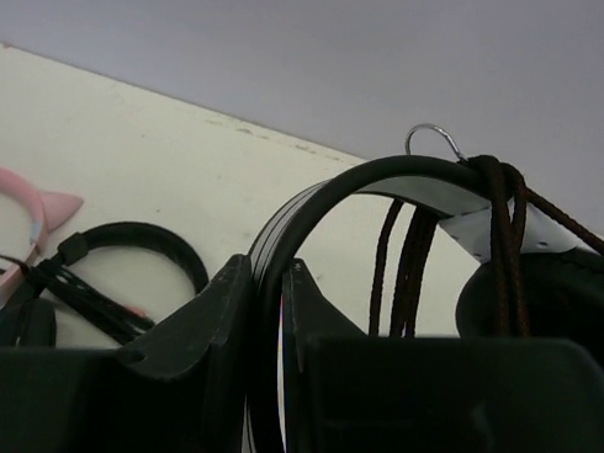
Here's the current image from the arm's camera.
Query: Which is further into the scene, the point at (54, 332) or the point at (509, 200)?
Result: Between the point at (54, 332) and the point at (509, 200), the one lying at greater depth is the point at (54, 332).
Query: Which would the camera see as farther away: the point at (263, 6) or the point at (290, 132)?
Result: Between the point at (263, 6) and the point at (290, 132), the greater distance from the camera belongs to the point at (290, 132).
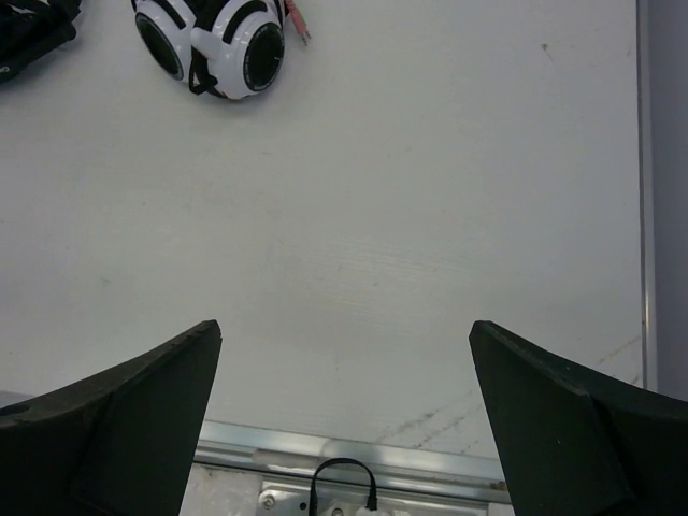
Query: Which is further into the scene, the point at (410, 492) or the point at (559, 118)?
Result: Between the point at (410, 492) and the point at (559, 118), the one lying at greater depth is the point at (559, 118).
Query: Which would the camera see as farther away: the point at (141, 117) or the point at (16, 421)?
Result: Between the point at (141, 117) and the point at (16, 421), the greater distance from the camera belongs to the point at (141, 117).
